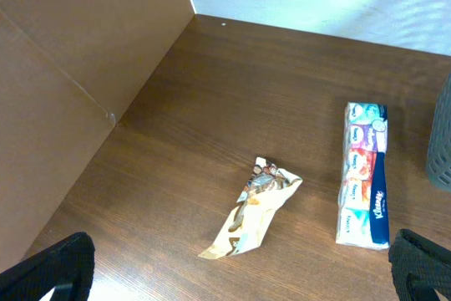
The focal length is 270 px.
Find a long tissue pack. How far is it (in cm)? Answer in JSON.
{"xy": [363, 212], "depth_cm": 43.5}
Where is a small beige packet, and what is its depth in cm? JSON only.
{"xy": [272, 185], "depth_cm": 48.0}
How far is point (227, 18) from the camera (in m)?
0.789
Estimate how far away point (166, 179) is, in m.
0.580
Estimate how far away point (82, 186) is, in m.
0.603
